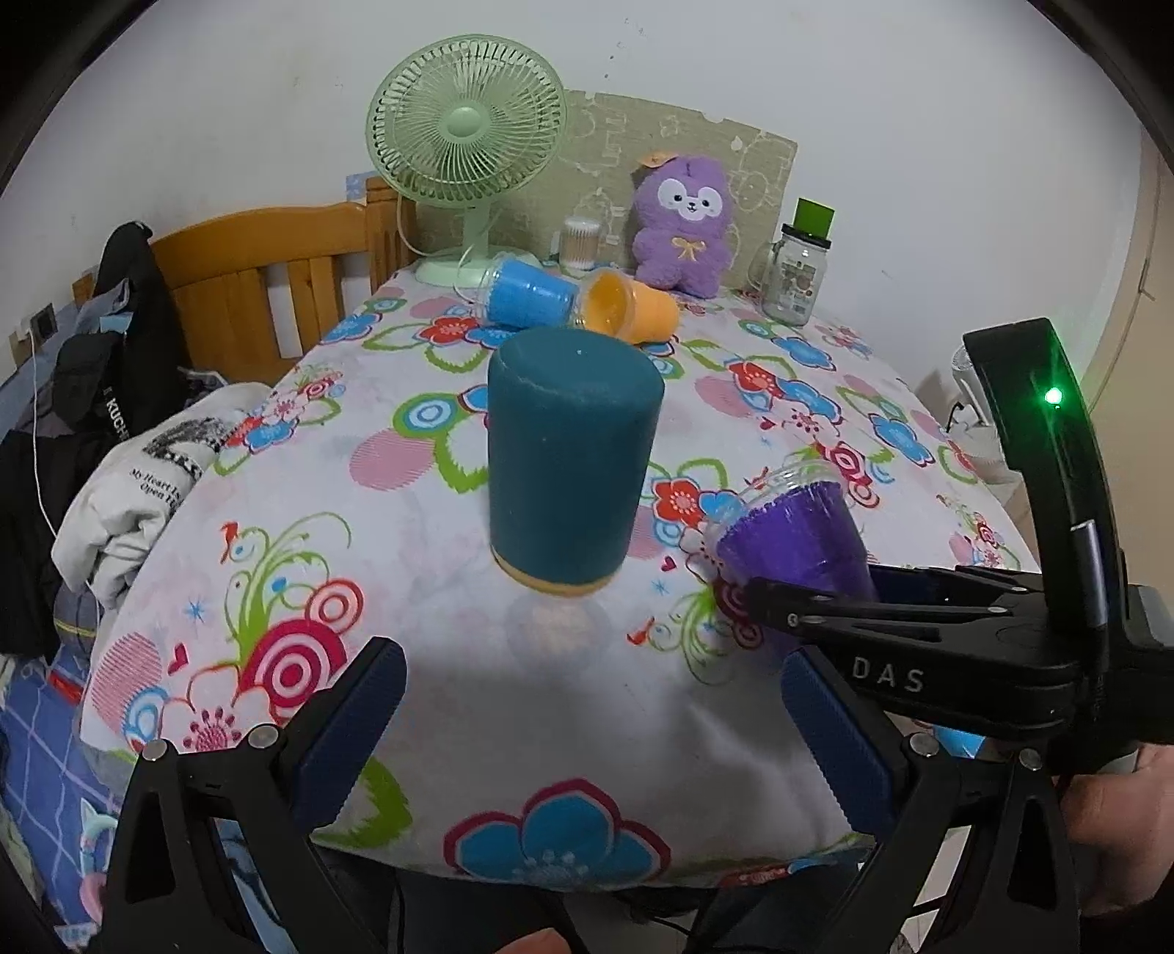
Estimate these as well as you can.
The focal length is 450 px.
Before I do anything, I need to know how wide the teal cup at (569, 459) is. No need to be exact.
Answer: 0.06 meters wide.
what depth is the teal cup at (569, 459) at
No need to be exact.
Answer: Approximately 0.15 meters.
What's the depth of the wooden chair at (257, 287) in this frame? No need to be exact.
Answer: Somewhere near 0.56 meters.
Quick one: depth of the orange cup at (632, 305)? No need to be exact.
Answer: Depth: 0.35 meters.
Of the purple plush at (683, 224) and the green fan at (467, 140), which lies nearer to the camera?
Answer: The nearer one is the green fan.
